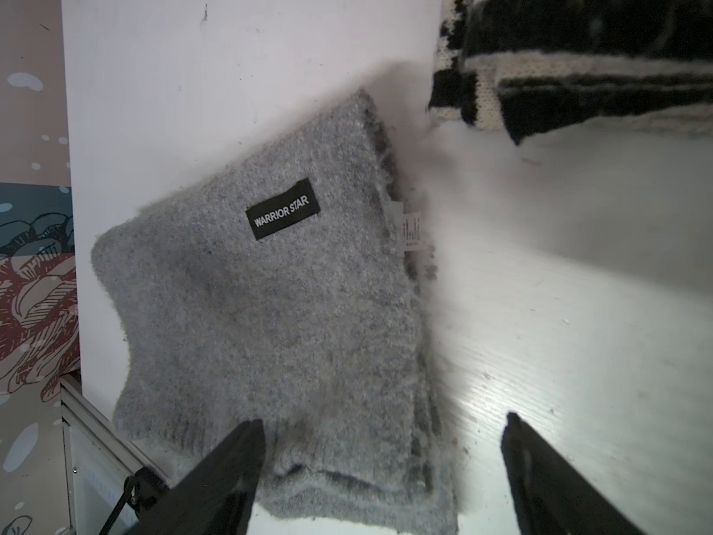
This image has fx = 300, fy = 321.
Out of the spot at pixel (225, 93) and the spot at pixel (698, 409), closest to the camera is the spot at pixel (698, 409).
From the camera's viewpoint, the farther of the spot at pixel (538, 304) and the spot at pixel (427, 289) is the spot at pixel (427, 289).
A string stretched from the spot at pixel (427, 289) to the spot at pixel (686, 518) would measure 158 millimeters.
By my estimate, the spot at pixel (686, 518) is 130 millimeters from the camera.
The depth at the spot at pixel (566, 31) is 97 millimeters.
As the crow flies, the spot at pixel (698, 409) to the spot at pixel (566, 31) is 161 millimeters.
